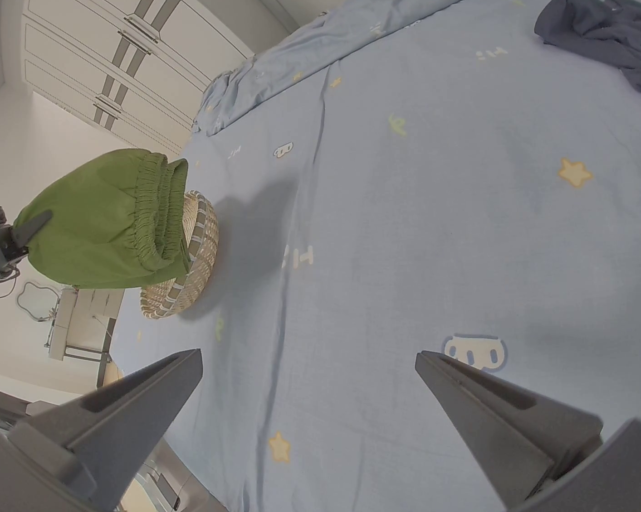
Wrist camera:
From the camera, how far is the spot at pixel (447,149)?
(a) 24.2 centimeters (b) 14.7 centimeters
a
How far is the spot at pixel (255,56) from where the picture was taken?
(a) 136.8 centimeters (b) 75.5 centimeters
b
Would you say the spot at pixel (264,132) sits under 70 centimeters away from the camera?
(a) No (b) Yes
b
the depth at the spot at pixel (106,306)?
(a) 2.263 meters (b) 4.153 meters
a
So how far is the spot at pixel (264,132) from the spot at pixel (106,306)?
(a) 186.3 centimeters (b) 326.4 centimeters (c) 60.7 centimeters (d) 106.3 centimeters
b
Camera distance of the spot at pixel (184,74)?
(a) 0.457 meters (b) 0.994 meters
b
